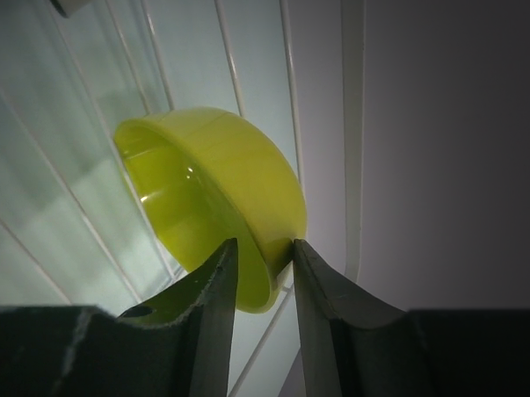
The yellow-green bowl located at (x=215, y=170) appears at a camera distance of 12.3 cm.
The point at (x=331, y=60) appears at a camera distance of 30.7 cm.
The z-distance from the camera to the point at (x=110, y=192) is 19.0 cm.
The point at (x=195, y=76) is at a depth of 22.9 cm.
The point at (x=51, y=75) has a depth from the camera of 15.1 cm.
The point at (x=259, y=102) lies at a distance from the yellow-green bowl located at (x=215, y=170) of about 19.8 cm.
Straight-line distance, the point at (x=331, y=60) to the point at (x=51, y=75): 22.9 cm.
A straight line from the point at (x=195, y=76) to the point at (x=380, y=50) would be 14.7 cm long.
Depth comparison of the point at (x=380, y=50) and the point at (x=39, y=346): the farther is the point at (x=380, y=50).
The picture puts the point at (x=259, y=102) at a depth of 30.5 cm.
